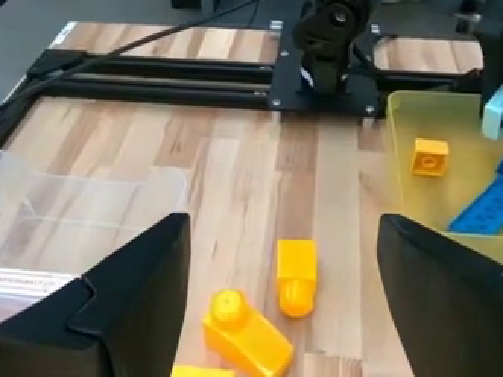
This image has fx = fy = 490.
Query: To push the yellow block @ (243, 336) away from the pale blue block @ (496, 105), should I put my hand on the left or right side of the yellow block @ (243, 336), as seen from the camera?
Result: right
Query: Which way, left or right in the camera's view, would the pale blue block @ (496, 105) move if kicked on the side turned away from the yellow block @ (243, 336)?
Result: left
